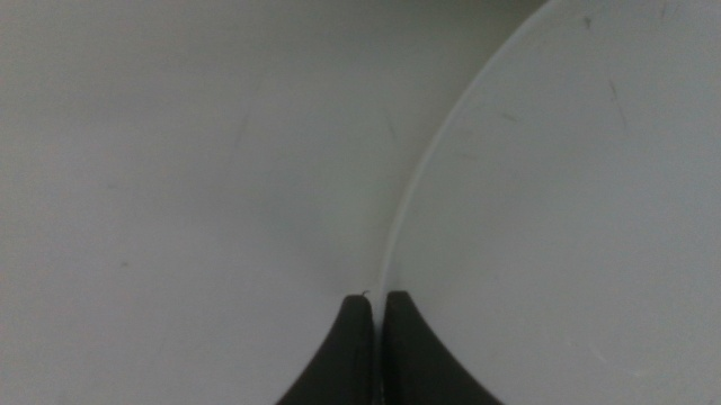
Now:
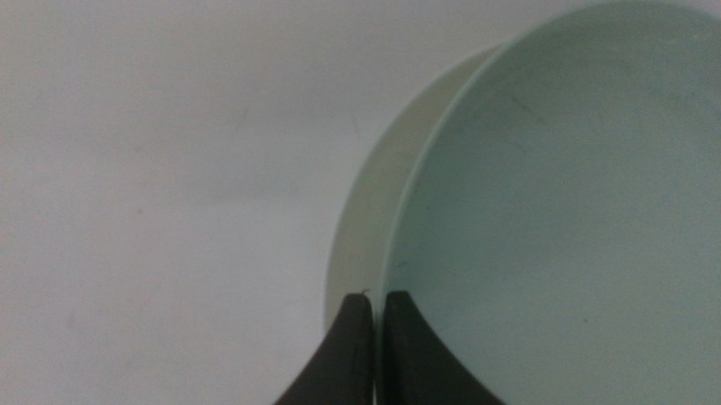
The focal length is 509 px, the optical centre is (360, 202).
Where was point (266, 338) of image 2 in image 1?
hidden
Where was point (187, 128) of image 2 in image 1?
[193, 137]
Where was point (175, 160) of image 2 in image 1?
[181, 180]
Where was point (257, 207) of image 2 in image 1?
[290, 229]
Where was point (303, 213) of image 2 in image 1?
[347, 230]
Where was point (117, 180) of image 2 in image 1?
[112, 213]
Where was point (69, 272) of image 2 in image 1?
[71, 330]
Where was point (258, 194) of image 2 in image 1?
[290, 212]
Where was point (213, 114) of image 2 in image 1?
[224, 113]
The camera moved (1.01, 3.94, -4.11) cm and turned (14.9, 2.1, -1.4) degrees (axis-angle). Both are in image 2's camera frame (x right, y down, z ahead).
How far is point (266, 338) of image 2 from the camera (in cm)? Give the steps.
Match in image 1: hidden, so can't triangulate
Estimated depth ≈ 16.5 cm
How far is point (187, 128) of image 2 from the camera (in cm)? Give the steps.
Match in image 1: (193, 137)
Lens distortion: small
With the camera's turn undone = (193, 137) rotated by (-14.9, -2.1, 1.4) degrees = (172, 266)
Parallax in y = 266 − 128 = 138 px
Pixels from centre = 266 − 202 = 64 px
Depth = (focal length × move down − pixels from centre × move ahead) ÷ parallax = (509 × 3.94 − 64 × (-4.11)) ÷ 138 = (2005.46 − (-263.04)) ÷ 138 = 2268.5 ÷ 138 = 16.4 cm
